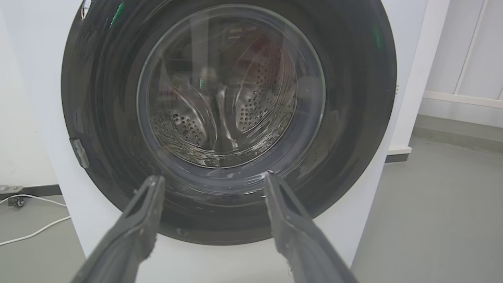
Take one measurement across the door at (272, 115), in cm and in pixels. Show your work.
Real size ≈ 49.3 cm
Opposite edges: (64, 115), (390, 115)
Size in pixels = 390 − 64 = 326 px
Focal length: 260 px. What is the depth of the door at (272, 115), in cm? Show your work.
Distance from the camera = focal length × real size / size in pixels = 260 × 49.3 / 326 = 39.3 cm
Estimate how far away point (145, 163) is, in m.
0.432
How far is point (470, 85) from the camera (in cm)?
143.7
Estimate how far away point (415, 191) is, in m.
1.010
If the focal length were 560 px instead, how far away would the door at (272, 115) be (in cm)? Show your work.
Distance from the camera = focal length × real size / size in pixels = 560 × 49.3 / 326 = 84.7 cm
